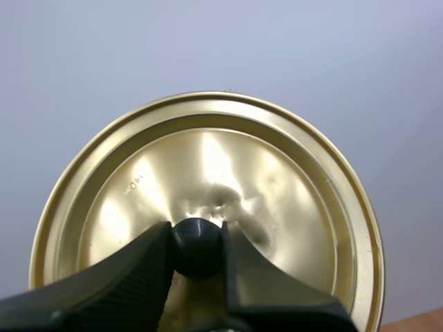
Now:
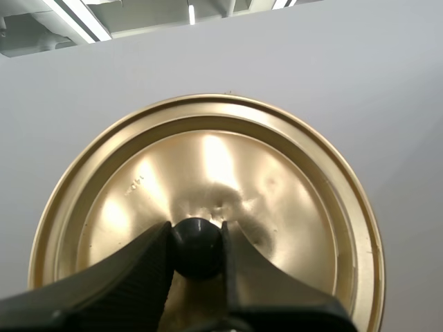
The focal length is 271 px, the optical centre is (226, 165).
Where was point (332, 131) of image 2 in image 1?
[349, 83]
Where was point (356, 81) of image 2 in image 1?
[378, 22]
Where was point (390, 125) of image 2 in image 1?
[412, 73]
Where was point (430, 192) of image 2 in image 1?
out of view
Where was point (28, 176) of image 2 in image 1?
[8, 148]
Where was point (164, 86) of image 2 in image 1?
[157, 34]
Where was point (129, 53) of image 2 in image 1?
out of view
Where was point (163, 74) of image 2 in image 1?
[155, 20]
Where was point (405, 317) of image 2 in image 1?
[418, 273]
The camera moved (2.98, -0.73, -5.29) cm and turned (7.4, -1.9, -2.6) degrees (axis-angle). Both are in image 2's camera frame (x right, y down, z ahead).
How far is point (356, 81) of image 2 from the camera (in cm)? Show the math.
Same point in image 1: (378, 22)
Lens distortion: small
Without the rotation = (378, 22) rotated by (-7.4, 1.9, 2.6) degrees = (387, 69)
Shift in x = 387 - 356 = 31 px
Pixels from centre = 387 - 226 = 161 px
Depth = (focal length · move right - pixels from centre · move ahead) / shift = (271 · 2.98 - 161 · (-5.29)) / 31 = (807.58 - (-851.69)) / 31 = 1659.27 / 31 = 53.5 cm
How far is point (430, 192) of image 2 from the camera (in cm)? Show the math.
Same point in image 1: out of view, so can't triangulate
Depth ≈ 56.9 cm
